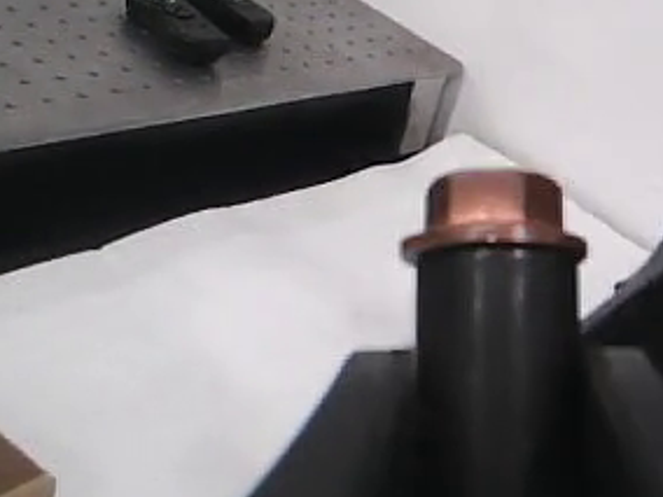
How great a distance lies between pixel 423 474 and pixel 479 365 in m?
0.012

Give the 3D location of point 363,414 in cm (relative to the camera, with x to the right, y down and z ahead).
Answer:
(0.3, 1.4, 10.2)

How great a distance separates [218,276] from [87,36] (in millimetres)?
213

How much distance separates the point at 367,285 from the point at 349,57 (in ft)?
0.783

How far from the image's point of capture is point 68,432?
0.567 meters

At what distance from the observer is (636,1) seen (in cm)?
80.9

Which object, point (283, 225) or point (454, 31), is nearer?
point (283, 225)

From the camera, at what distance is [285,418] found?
60.9 centimetres

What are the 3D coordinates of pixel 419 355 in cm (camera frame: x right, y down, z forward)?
(0.9, 1.1, 11.7)

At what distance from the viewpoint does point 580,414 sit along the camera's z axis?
112 mm

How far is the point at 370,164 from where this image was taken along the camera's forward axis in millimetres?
916

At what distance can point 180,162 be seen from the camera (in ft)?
2.500

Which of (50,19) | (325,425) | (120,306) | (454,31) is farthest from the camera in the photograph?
(454,31)

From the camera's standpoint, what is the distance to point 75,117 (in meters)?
0.704

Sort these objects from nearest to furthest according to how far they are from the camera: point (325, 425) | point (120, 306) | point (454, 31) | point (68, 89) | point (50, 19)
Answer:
point (325, 425) → point (120, 306) → point (68, 89) → point (50, 19) → point (454, 31)

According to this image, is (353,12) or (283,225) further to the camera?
(353,12)

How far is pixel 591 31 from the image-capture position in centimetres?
84.2

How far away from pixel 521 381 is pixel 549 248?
1.4cm

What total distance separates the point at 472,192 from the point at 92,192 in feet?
2.048

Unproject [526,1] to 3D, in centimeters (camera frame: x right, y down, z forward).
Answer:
(15.1, -19.3, 87.9)

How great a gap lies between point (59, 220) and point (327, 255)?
0.531 feet

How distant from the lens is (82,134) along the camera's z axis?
694mm
